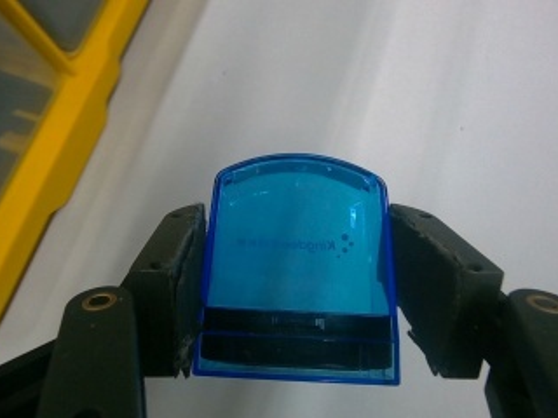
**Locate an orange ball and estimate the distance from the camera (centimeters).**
no orange ball in view

**How far apart, point to point, are the point at x=339, y=175 and the point at x=269, y=345 (centimeters)?**
4.4 cm

**Do you see a blue box anywhere? Answer yes or no.**
yes

